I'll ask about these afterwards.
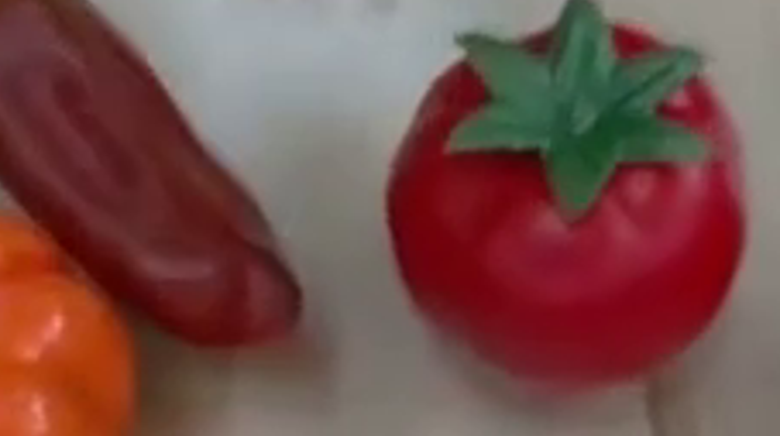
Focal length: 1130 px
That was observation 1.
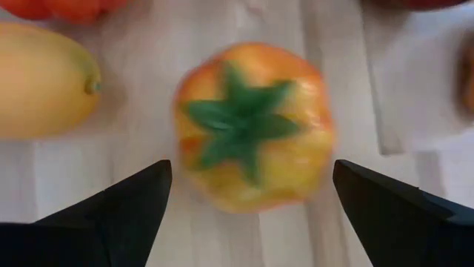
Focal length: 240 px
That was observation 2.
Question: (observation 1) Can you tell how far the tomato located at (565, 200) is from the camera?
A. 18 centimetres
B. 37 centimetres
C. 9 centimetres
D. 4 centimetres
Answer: A

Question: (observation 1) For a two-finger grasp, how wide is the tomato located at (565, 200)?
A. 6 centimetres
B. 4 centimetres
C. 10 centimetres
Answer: A

